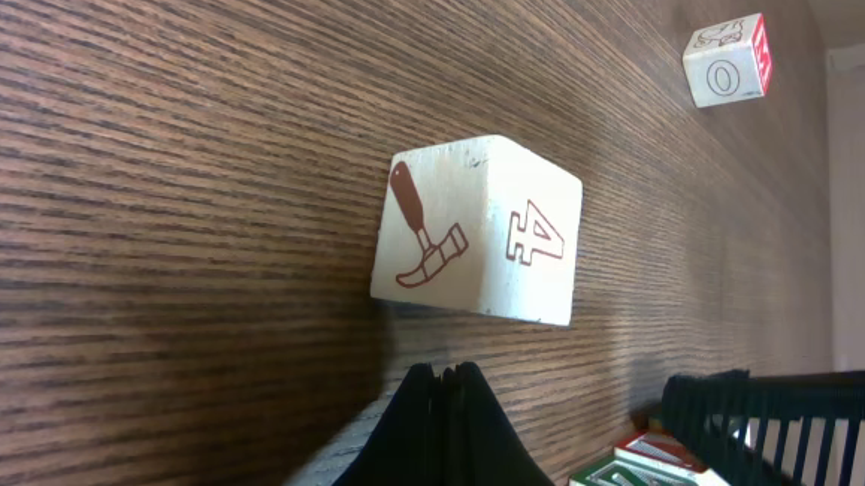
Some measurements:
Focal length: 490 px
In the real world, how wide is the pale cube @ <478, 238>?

1.5 inches or so.

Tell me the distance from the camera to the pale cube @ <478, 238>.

Its depth is about 3.2 inches.

